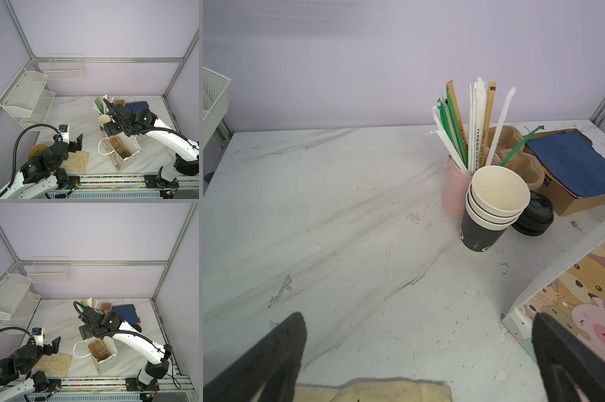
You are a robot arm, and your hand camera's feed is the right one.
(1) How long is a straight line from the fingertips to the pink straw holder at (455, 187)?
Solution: 34.4 cm
